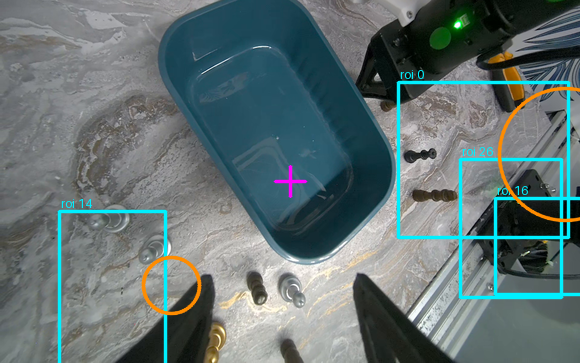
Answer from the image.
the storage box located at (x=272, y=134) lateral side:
Left
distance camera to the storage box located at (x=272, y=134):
25 centimeters
